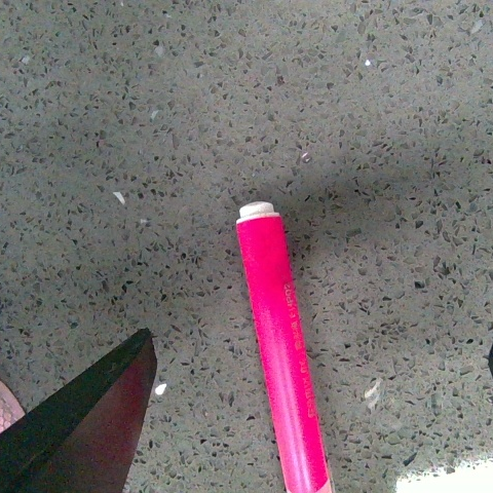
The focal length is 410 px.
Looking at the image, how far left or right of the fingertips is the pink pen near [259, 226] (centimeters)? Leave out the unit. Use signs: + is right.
-1.5
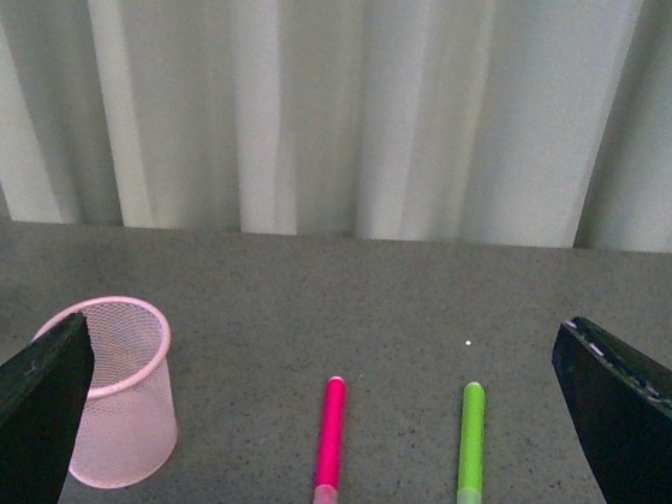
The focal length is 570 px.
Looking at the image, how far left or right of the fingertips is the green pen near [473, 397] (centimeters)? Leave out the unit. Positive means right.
+14.8
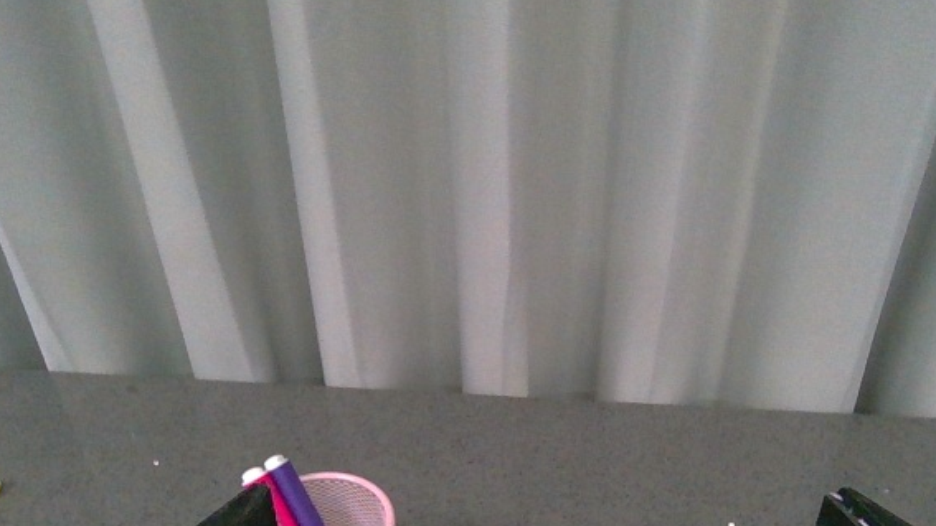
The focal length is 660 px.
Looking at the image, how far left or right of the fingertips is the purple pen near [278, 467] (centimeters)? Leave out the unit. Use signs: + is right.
-12.4
